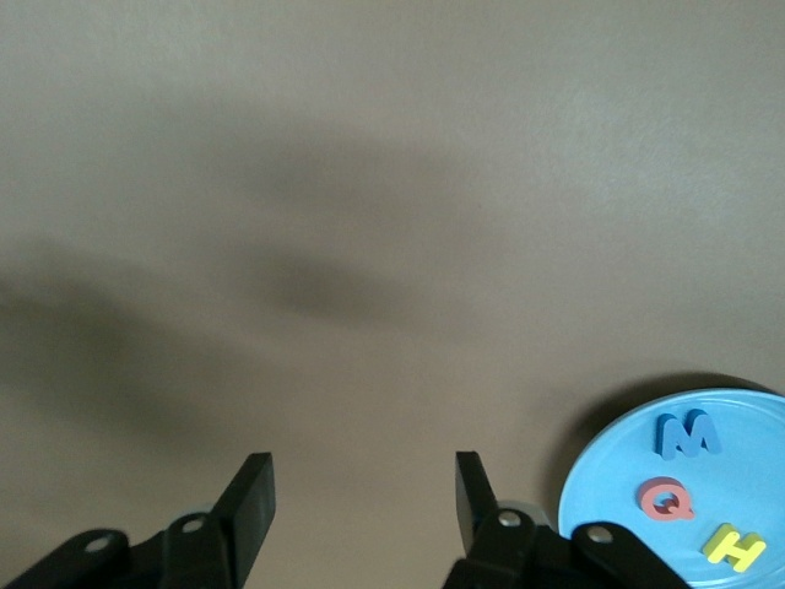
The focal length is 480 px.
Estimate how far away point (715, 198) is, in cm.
28.2
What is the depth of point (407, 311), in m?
0.328
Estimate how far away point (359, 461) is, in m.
0.369
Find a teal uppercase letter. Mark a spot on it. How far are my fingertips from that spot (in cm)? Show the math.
Where the fingertips would meet: pixel (363, 469), depth: about 16.4 cm
Teal uppercase letter: pixel (691, 436), depth: about 31.4 cm
Forward = object depth - fingertip depth = 31.4 - 16.4 = 15.0 cm
Right of the fingertips: about 20.9 cm
Down from the fingertips: about 3.4 cm
Distance = sqrt(forward^2 + right^2 + down^2) = sqrt(15.0^2 + 20.9^2 + 3.4^2) = 25.9 cm
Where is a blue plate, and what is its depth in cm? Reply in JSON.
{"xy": [655, 479], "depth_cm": 33.2}
